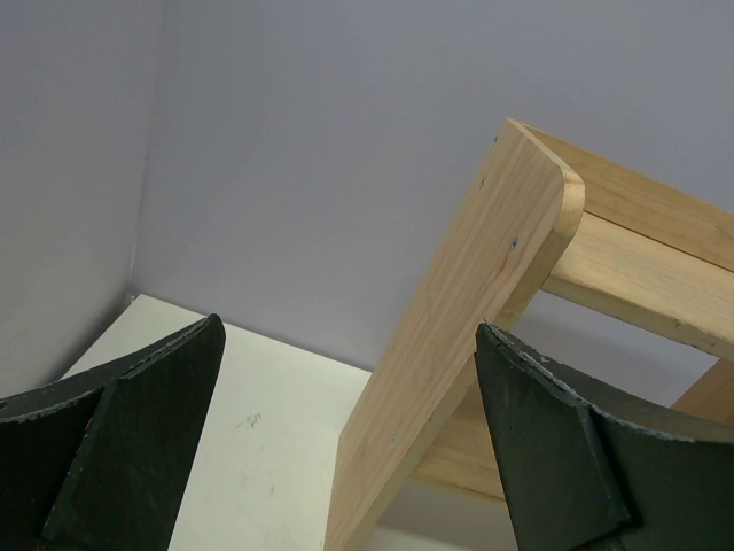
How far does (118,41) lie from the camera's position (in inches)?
18.61

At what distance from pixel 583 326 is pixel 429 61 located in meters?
0.474

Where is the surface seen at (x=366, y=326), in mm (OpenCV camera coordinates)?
(2, 80, 754)

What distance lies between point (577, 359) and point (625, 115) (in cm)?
39.9

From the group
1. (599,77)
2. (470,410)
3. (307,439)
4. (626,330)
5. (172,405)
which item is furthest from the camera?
(626,330)

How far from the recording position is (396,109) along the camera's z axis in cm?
57.9

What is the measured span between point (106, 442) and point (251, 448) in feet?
1.800

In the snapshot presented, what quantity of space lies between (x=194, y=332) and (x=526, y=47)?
552 mm

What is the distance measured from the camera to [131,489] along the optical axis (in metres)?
0.093

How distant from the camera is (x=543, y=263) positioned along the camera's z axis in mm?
273

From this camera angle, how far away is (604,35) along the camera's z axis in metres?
0.518

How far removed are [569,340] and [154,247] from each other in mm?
690

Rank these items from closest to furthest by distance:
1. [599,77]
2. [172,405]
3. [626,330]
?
1. [172,405]
2. [599,77]
3. [626,330]

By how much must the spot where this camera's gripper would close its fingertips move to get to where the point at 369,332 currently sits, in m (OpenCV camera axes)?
(0.014, 0.073, 0.611)

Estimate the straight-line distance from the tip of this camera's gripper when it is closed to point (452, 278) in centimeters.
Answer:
27.1

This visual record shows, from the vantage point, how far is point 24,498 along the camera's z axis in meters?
0.064

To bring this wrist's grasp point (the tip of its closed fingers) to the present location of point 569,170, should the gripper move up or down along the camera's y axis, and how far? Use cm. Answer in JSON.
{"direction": "up", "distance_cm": 8.6}

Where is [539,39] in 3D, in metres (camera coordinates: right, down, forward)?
(0.206, -0.282, 0.526)

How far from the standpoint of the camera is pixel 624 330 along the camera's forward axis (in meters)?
0.722

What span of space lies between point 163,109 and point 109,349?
1.122 feet

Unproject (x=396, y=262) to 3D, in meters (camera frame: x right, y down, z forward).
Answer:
(0.047, -0.025, 0.690)

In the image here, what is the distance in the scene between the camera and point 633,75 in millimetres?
537

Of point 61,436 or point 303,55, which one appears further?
point 303,55

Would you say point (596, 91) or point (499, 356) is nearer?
point (499, 356)

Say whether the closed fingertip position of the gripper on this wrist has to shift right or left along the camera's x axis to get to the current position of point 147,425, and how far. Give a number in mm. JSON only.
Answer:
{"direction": "left", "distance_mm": 43}

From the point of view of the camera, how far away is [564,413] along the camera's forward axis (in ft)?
0.277

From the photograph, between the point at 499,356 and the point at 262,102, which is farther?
the point at 262,102
